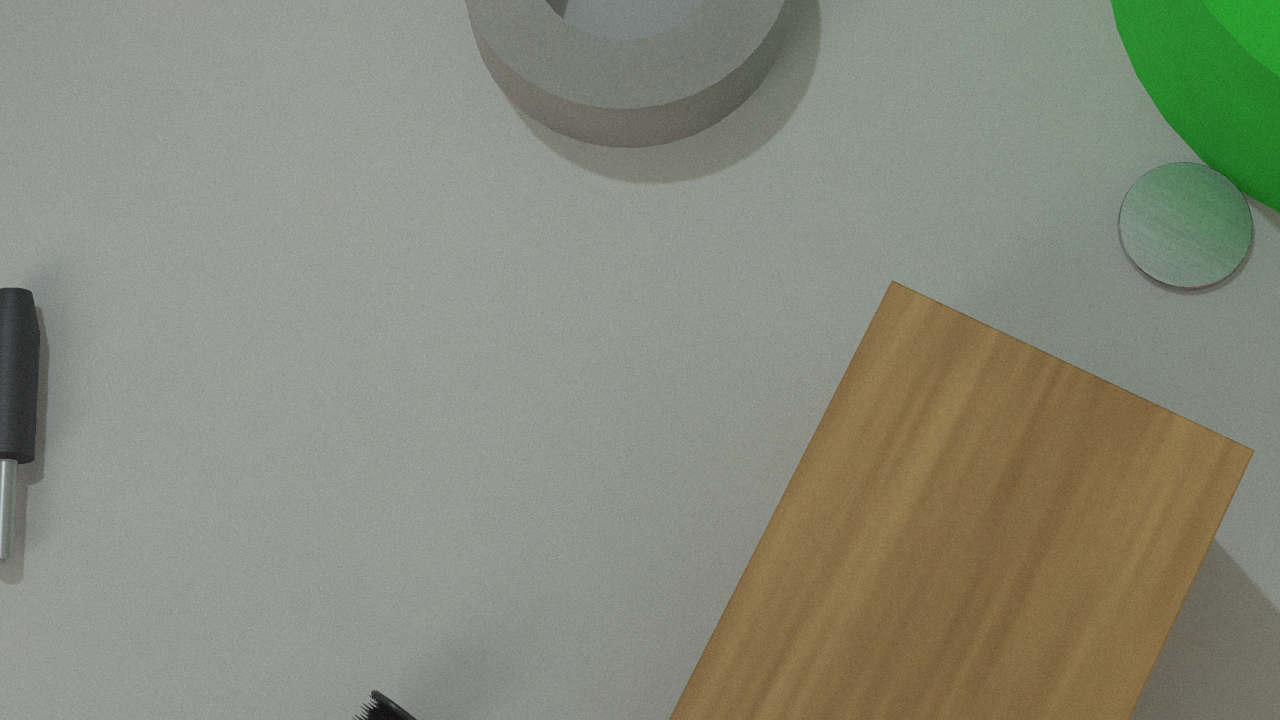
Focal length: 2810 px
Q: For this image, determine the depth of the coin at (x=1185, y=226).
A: From the viewpoint of this photo, the coin at (x=1185, y=226) is 474 mm away.
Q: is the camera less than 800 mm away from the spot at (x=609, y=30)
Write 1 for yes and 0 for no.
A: 1
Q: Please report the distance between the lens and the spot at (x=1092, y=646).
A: The distance between the lens and the spot at (x=1092, y=646) is 407 mm.
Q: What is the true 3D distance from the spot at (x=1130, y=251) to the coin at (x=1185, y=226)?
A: The segment joining the spot at (x=1130, y=251) and the coin at (x=1185, y=226) has a length of 10 mm.
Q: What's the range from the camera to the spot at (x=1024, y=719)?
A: The depth of the spot at (x=1024, y=719) is 404 mm.
